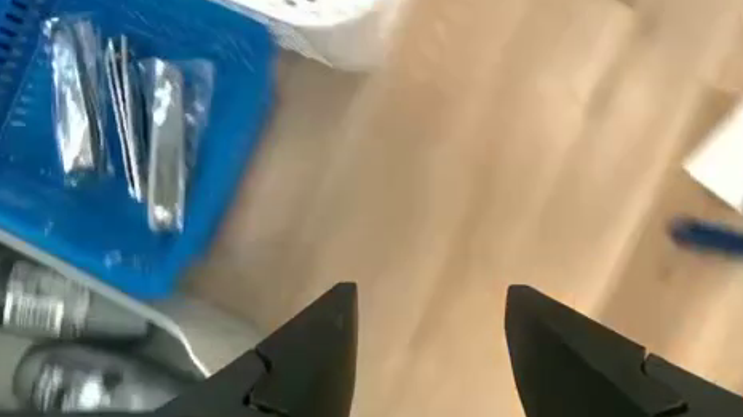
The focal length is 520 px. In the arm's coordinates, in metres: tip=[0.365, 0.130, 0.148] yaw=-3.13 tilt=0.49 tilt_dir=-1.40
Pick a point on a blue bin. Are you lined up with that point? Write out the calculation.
Blue bin: at (64, 95)
Going straight down, the gripper lands at: (435, 307)
Error right in the image ≈ -0.175 m
Error up in the image ≈ 0.101 m
Image right, in the arm's axes = (cos(yaw), sin(yaw)) = (cos(-3.13), sin(-3.13)) = (-1.000, -0.012)
Image up, in the arm's axes = (-sin(yaw), cos(yaw)) = (0.012, -1.000)
Move = error right × image right + error up × image up = -0.175 × (-1.000, -0.012) + 0.101 × (0.012, -1.000) = (0.176, -0.099) m
New position = tip + move = (0.365, 0.130) + (0.176, -0.099) = (0.541, 0.031) m
Length of the move = √(0.176² + (-0.099)²) = 0.202 m
Lined up (within 0.02 m)? 0.202 ≥ 0.02, so no
